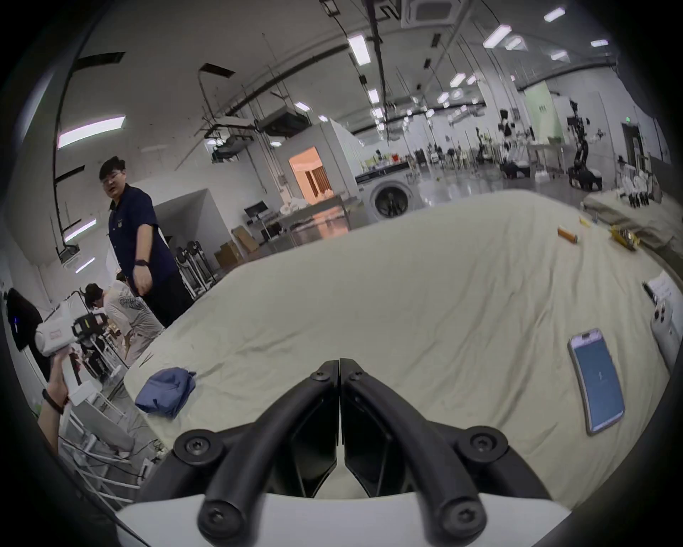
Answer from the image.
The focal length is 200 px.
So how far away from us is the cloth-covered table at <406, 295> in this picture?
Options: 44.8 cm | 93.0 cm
44.8 cm
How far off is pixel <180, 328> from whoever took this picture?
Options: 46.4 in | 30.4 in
30.4 in
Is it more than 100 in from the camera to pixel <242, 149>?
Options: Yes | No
Yes
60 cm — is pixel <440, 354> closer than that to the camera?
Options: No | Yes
Yes
